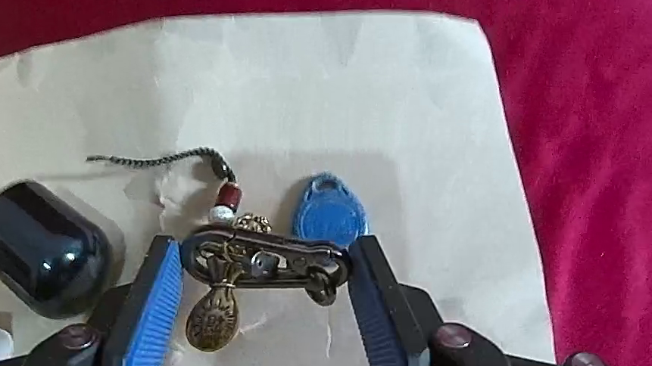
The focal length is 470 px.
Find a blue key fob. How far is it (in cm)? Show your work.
Location: (330, 212)
Endpoints: (298, 202), (368, 219)
Size in pixels = sqrt((368 - 298)^2 + (219 - 202)^2) = 72 px
Actual size: about 2.5 cm
Distance from the camera = focal length * actual size / size in pixels = 470 * 2.5 / 72 = 16.3 cm
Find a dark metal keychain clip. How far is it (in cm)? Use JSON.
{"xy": [266, 263], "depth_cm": 12.0}
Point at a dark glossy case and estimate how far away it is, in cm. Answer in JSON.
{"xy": [45, 259], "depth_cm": 12.5}
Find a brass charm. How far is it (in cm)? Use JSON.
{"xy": [213, 321], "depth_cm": 11.7}
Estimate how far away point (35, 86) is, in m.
0.191
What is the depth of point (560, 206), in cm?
15.9
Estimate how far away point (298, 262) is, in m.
0.118
